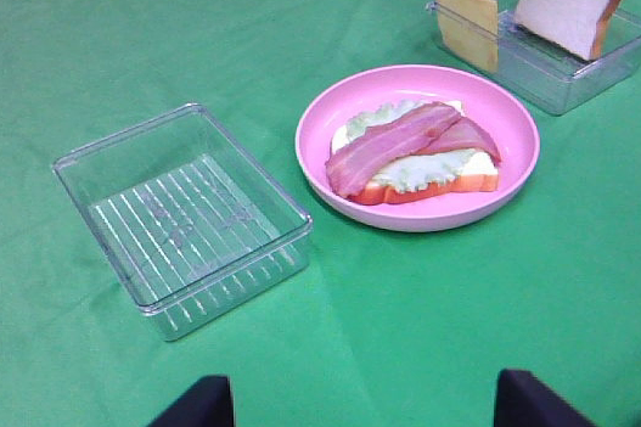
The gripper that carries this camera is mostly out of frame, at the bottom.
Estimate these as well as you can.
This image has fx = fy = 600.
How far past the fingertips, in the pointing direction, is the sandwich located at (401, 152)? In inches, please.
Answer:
15.9 inches forward.
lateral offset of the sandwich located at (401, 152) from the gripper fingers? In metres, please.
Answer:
About 0.041 metres right.
